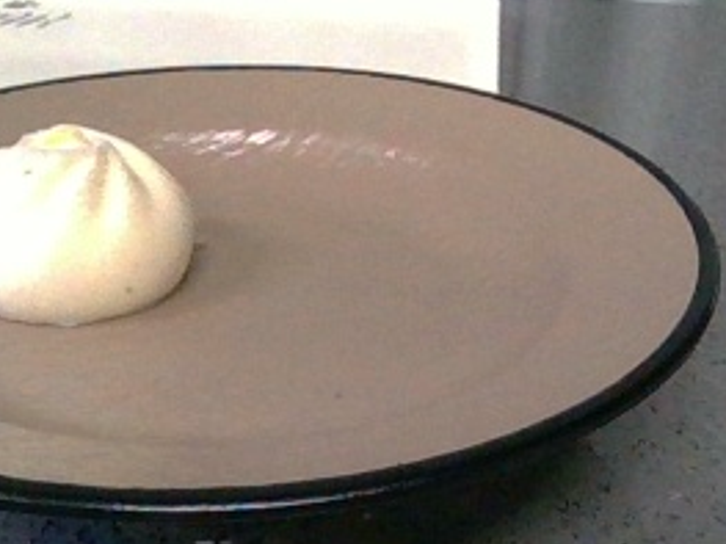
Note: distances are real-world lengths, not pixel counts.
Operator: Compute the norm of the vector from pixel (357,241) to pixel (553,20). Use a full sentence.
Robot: The straight-line distance between pixel (357,241) and pixel (553,20) is 383mm.
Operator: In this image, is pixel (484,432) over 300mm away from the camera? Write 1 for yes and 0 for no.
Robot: 0
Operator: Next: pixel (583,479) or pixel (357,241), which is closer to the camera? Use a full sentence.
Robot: Between pixel (583,479) and pixel (357,241), the one closer to the camera is pixel (583,479).
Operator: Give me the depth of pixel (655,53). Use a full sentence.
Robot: The distance between the lens and pixel (655,53) is 580mm.
